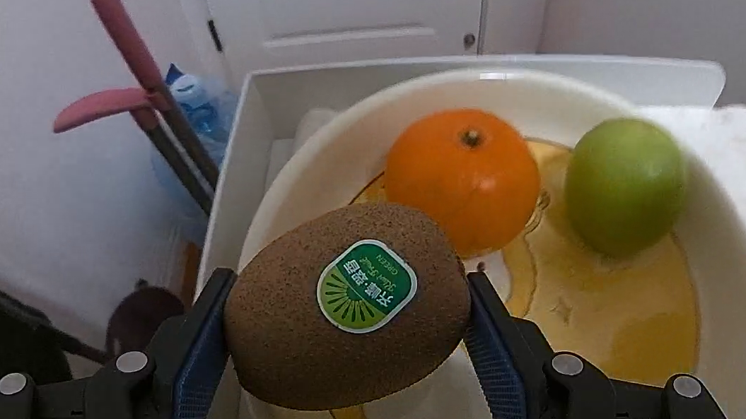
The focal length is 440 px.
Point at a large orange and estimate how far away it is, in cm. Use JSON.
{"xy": [466, 169], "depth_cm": 13.7}
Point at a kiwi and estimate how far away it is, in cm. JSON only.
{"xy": [352, 307], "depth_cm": 8.1}
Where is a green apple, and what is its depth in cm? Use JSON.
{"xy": [627, 176], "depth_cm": 13.1}
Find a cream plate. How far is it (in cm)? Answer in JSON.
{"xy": [721, 246], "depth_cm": 12.8}
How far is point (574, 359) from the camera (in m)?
0.071
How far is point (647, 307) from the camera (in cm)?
13.8
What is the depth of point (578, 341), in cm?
13.6
